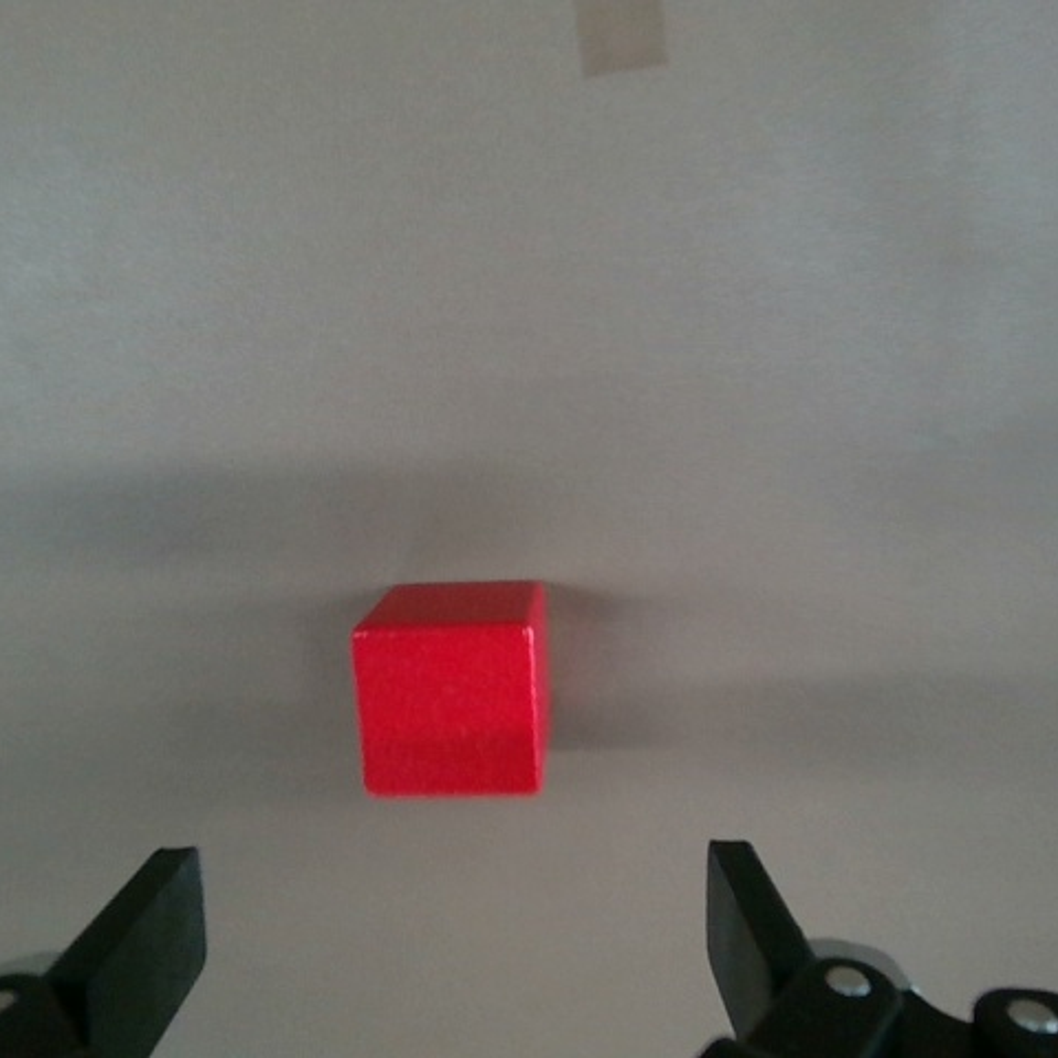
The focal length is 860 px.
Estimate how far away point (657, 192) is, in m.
0.241
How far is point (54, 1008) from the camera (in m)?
0.102
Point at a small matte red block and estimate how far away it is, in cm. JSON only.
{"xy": [450, 655], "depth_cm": 22.9}
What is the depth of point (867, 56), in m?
0.230
